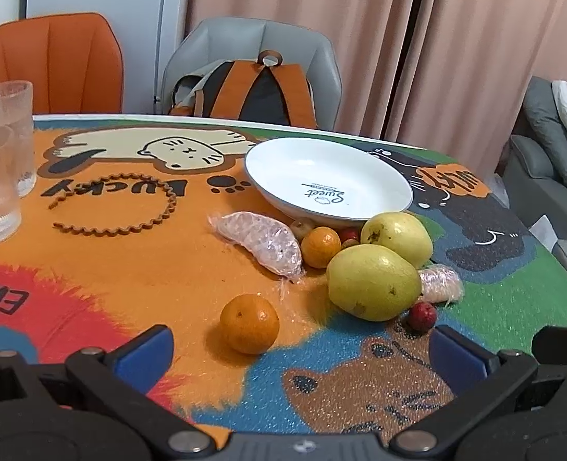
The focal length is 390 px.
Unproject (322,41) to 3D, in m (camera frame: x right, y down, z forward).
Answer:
(0.101, -0.514, 0.964)

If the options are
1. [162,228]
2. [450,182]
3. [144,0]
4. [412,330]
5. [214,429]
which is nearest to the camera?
[214,429]

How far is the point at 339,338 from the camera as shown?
30.0 cm

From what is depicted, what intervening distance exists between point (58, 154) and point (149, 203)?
7.93 inches

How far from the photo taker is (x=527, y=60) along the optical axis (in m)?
1.686

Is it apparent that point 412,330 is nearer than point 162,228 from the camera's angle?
Yes

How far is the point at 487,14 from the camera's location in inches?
59.08

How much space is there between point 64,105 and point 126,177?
0.768 metres

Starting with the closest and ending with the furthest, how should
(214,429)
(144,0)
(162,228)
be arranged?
(214,429)
(162,228)
(144,0)

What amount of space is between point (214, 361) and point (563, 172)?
218.1 centimetres

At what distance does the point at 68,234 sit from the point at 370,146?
51.9cm

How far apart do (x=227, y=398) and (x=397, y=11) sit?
1.737m

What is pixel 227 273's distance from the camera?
1.127 feet

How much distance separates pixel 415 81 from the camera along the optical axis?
1.686 m

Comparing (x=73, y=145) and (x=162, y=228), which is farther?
(x=73, y=145)

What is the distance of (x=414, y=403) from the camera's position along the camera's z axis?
0.255m

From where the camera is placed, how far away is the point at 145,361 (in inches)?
4.36

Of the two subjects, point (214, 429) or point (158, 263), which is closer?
point (214, 429)

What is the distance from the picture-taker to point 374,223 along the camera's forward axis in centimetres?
34.7

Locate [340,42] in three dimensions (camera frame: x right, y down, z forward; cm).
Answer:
(24.4, -83.8, 157.4)

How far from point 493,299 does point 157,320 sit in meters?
0.333

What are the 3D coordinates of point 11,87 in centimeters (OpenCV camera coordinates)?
(-32.2, -16.7, 35.0)

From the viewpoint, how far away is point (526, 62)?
66.43 inches
